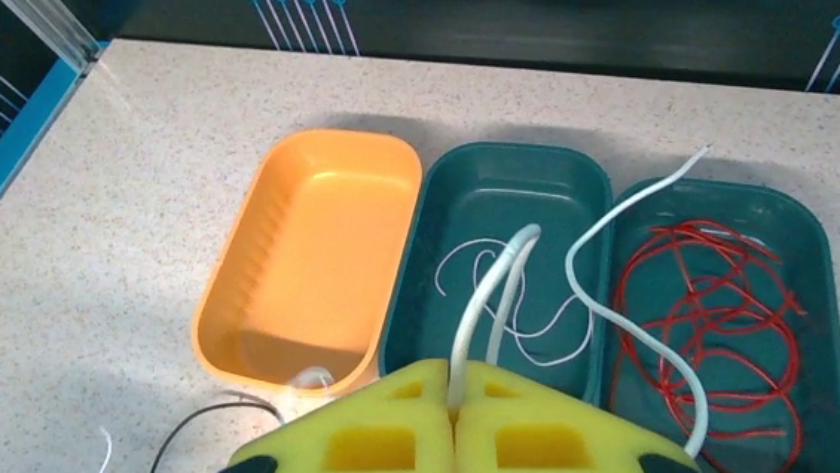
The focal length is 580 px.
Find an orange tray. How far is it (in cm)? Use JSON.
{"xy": [298, 296], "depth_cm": 55.1}
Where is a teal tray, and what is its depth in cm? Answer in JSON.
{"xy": [485, 191], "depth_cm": 57.5}
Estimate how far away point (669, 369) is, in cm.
46.1
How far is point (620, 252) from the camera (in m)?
0.521
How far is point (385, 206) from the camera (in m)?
0.590
